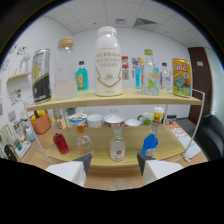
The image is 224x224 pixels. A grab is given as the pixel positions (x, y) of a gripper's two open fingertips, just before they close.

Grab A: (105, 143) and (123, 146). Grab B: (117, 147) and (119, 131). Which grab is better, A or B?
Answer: B

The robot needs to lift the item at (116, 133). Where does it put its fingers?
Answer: [[109, 137], [125, 140]]

